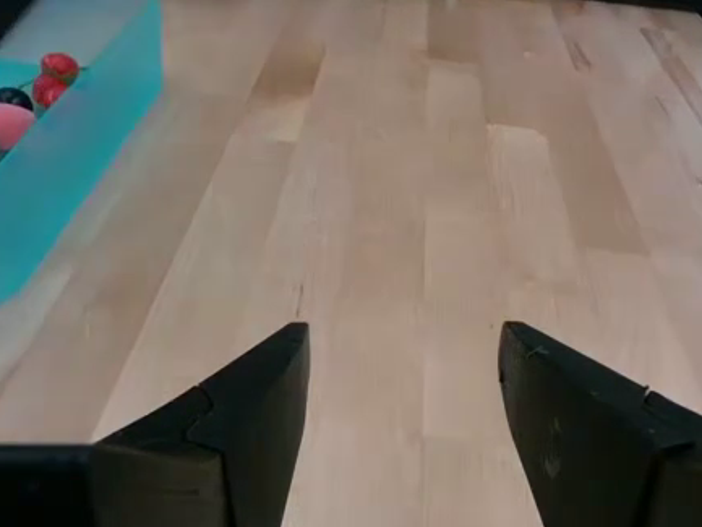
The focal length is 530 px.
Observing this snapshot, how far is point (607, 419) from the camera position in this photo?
0.215ft

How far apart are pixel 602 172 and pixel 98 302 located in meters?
0.34

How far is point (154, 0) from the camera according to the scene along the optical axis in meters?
0.37

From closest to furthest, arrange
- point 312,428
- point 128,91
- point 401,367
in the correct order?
point 312,428 → point 401,367 → point 128,91

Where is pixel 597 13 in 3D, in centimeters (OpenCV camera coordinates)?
(28.5, -28.8, 59.4)

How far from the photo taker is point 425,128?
1.313 ft

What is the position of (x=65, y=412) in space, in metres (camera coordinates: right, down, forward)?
(-0.123, 0.064, 0.228)

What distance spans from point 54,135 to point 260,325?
147mm

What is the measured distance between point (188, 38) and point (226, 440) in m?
0.49

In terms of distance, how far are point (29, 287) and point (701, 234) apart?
0.41 m

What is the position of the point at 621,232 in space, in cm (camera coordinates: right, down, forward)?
(17.6, -2.0, 33.6)

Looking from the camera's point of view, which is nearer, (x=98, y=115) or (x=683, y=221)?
(x=98, y=115)

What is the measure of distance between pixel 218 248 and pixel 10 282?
10.3 centimetres

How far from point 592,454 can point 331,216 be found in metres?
0.27

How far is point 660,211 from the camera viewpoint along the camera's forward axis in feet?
1.16

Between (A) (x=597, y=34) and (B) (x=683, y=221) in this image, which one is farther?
(A) (x=597, y=34)

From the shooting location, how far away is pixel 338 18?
1.734 feet

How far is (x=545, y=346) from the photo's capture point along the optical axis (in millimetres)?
91

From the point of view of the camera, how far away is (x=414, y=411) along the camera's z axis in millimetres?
240

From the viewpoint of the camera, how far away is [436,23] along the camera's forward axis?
537 millimetres

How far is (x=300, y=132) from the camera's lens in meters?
0.39

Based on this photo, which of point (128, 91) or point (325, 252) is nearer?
point (325, 252)

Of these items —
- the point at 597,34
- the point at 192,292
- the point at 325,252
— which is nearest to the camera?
the point at 192,292
